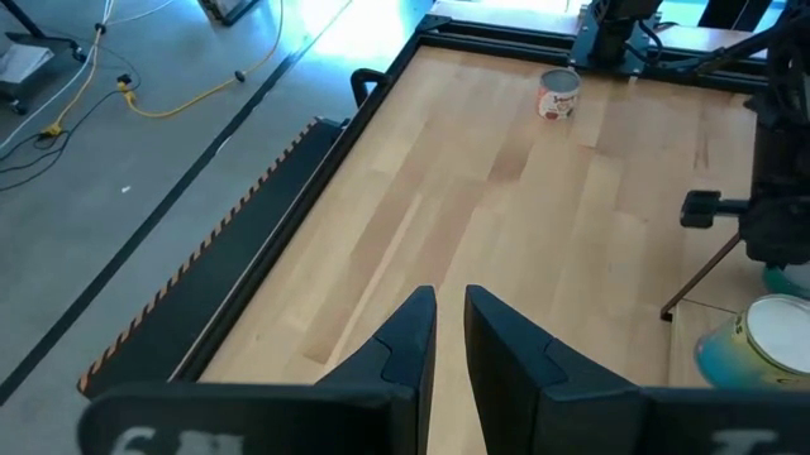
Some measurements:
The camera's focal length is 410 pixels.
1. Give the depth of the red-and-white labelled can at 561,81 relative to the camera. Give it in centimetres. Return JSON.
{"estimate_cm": 66.5}
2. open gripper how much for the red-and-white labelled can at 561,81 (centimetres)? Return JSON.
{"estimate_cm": 6.1}
